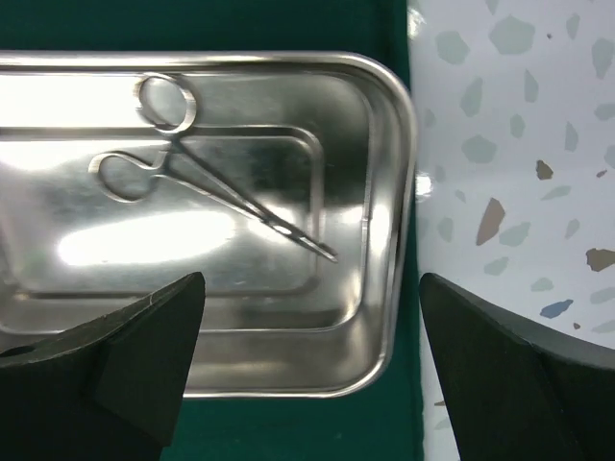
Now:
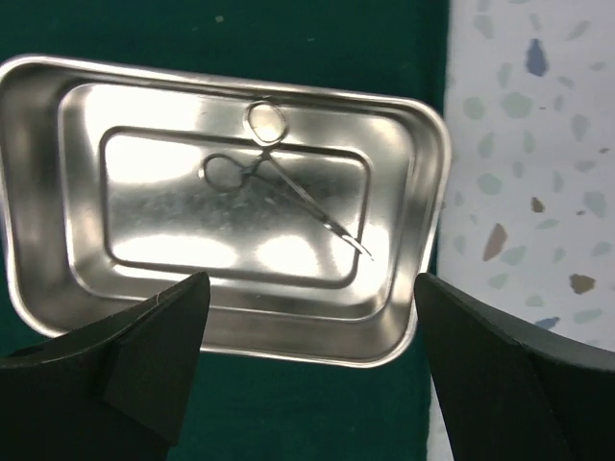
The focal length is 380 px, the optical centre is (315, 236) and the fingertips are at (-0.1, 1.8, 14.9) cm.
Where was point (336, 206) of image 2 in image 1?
[279, 200]
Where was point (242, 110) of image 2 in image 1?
[131, 89]
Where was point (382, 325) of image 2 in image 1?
[357, 334]
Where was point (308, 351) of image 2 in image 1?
[265, 383]
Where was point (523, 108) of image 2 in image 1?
[521, 38]
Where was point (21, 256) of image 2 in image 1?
out of view
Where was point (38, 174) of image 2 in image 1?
out of view
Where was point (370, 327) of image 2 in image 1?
[342, 339]
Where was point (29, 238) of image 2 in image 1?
out of view
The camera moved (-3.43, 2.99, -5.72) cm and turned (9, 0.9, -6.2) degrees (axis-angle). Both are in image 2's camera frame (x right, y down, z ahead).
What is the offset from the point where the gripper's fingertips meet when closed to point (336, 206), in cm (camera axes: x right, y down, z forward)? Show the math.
Same point in image 1: (279, 200)
Lens distortion: small
With the camera's turn undone = (279, 200) rotated by (-9, -0.9, 6.2) degrees = (274, 256)
Shift in x = 274 - 336 = -62 px
Pixels from centre = 274 - 315 = -41 px
Depth = (focal length * move right - pixels from centre * move ahead) / shift = (380 * (-3.43) - (-41) * (-5.72)) / (-62) = (-1303.4 - 234.52) / (-62) = -1537.92 / (-62) = 24.8 cm
Right of the camera = (x - centre x) * depth / focal length = (336 - 315) * 24.8 / 380 = 1.4 cm
Down from the camera = (y - centre y) * depth / focal length = (206 - 236) * 24.8 / 380 = -2.0 cm
Offset = (right, down, depth) - fingertips = (1.4, -2.0, 24.8) - (-0.1, 1.8, 14.9) = (1.5, -3.8, 9.9) cm
Is that point where the fingertips would close? no
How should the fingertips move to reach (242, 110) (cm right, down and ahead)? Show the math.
Same point in image 1: (131, 89)
Lens distortion: small
With the camera's turn undone = (131, 89) rotated by (-9, -0.9, 6.2) degrees = (146, 135)
Shift in x = 146 - 242 = -96 px
Pixels from centre = 146 - 315 = -169 px
Depth = (focal length * move right - pixels from centre * move ahead) / shift = (380 * (-3.43) - (-169) * (-5.72)) / (-96) = (-1303.4 - 966.68) / (-96) = -2270.08 / (-96) = 23.6 cm
Right of the camera = (x - centre x) * depth / focal length = (242 - 315) * 23.6 / 380 = -4.5 cm
Down from the camera = (y - centre y) * depth / focal length = (110 - 236) * 23.6 / 380 = -7.8 cm
Offset = (right, down, depth) - fingertips = (-4.5, -7.8, 23.6) - (-0.1, 1.8, 14.9) = (-4.4, -9.6, 8.7) cm
Is that point where the fingertips would close? no
